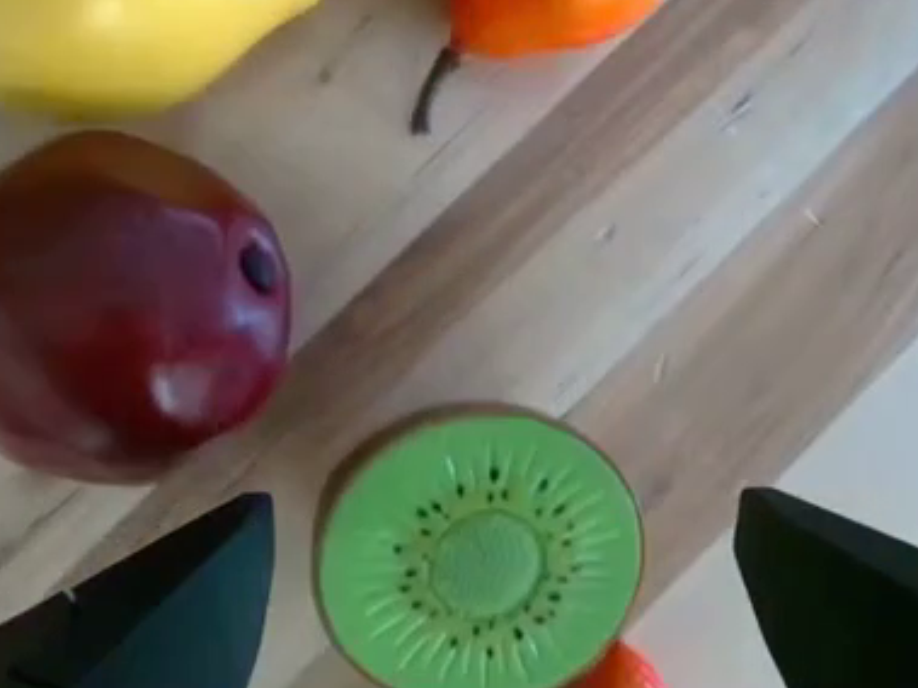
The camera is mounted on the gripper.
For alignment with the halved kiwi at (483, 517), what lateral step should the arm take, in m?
left by 0.005 m

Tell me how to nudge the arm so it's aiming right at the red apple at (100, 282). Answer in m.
left by 0.051 m / up by 0.035 m

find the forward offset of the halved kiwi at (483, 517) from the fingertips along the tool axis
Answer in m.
0.006 m

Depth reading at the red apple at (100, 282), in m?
0.090 m

